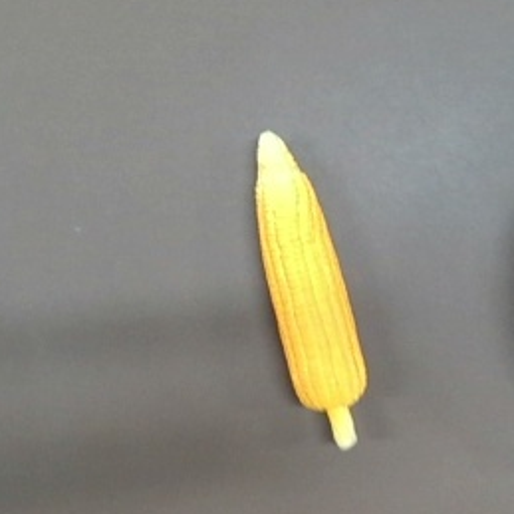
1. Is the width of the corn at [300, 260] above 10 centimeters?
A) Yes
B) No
B
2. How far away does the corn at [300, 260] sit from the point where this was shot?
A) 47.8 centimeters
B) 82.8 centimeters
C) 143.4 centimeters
A
